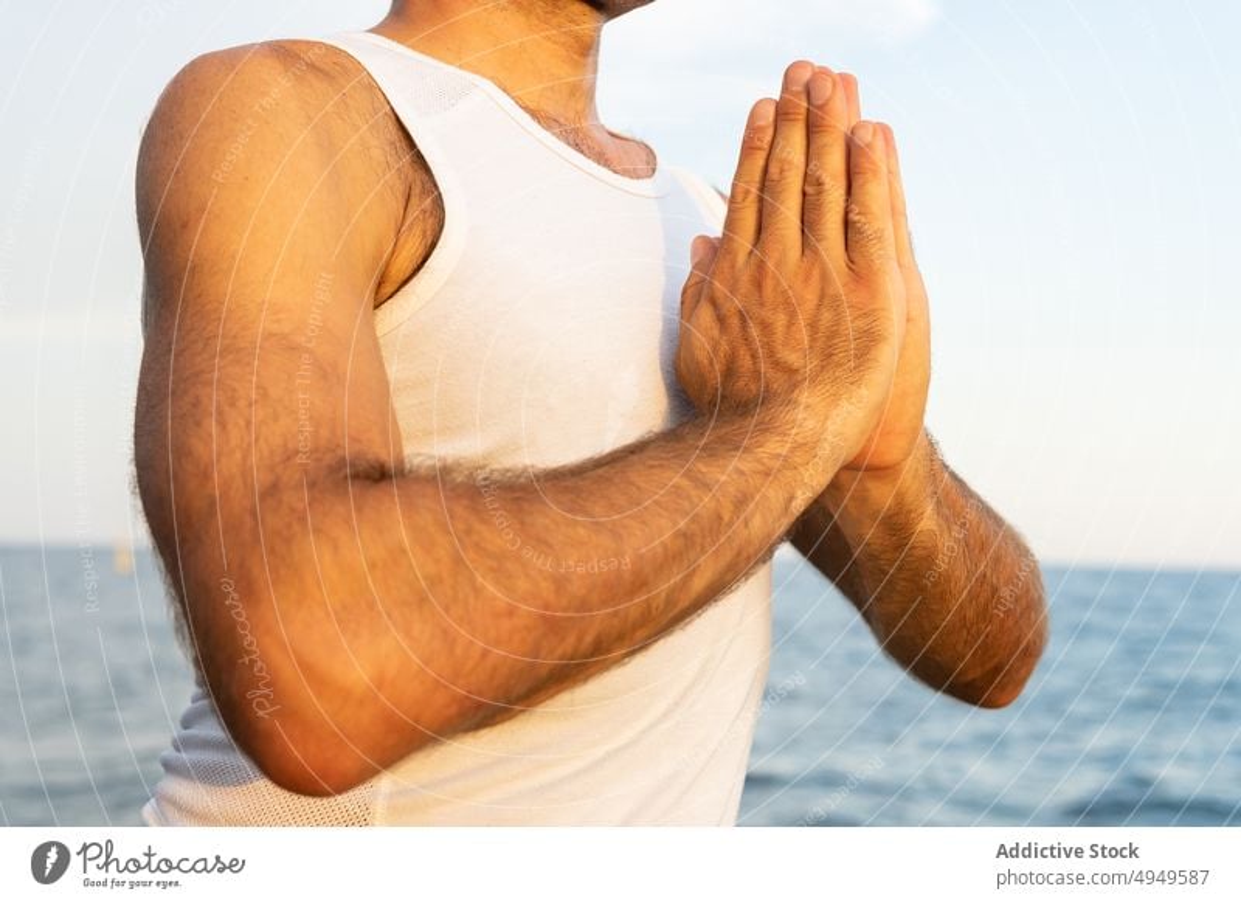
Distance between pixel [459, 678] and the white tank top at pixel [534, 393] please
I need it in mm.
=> roughly 215 mm
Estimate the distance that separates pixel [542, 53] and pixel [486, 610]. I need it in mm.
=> roughly 431 mm
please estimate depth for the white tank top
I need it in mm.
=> roughly 1179 mm
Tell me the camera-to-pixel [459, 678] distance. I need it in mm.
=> roughly 1005 mm
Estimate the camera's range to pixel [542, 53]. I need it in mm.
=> roughly 1328 mm
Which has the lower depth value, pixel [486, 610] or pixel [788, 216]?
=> pixel [486, 610]
